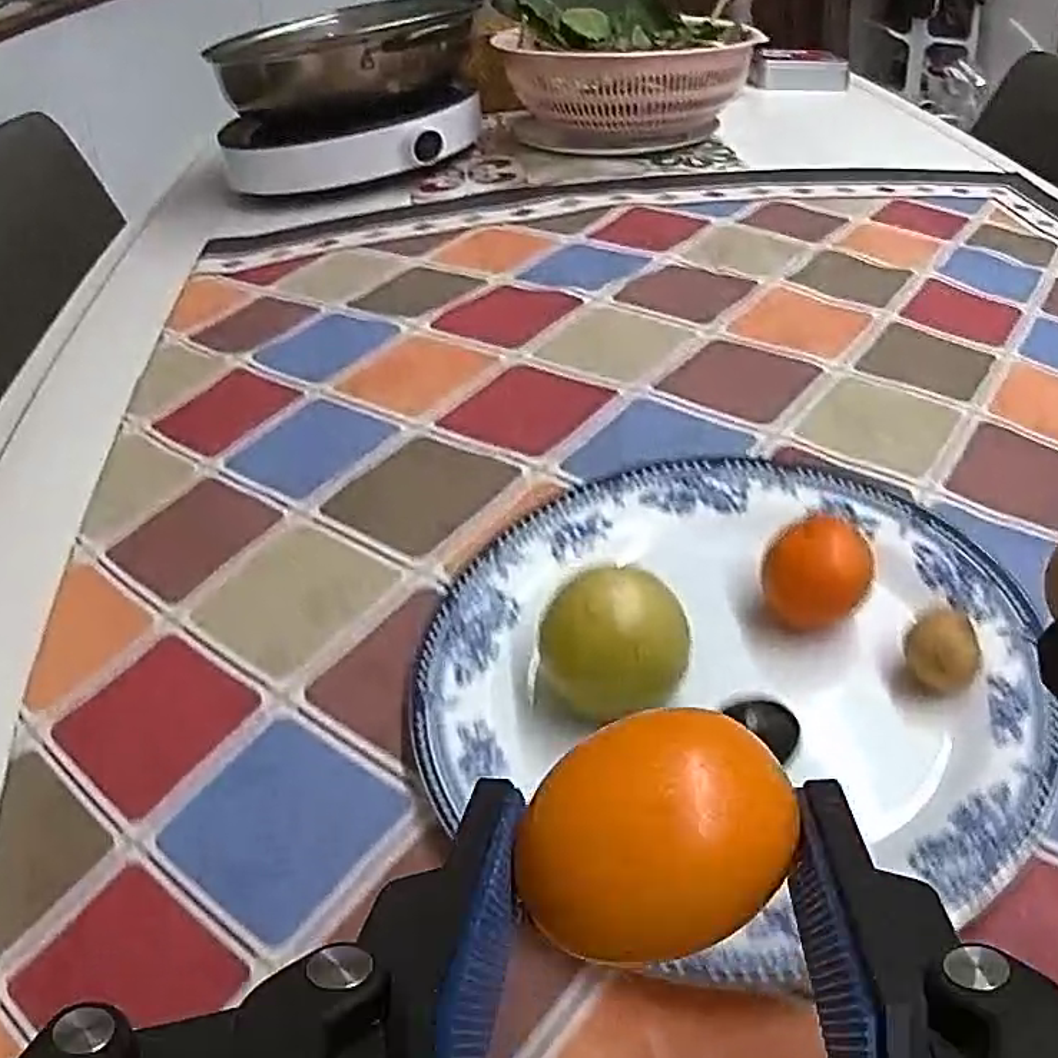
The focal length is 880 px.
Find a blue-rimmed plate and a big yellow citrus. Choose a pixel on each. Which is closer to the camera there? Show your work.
Blue-rimmed plate: at (948, 780), depth: about 26.3 cm
Big yellow citrus: at (662, 832), depth: about 10.0 cm
Depths: 10.0 < 26.3
Answer: big yellow citrus
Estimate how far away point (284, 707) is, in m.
0.292
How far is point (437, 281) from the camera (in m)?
0.537
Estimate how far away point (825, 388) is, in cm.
43.5
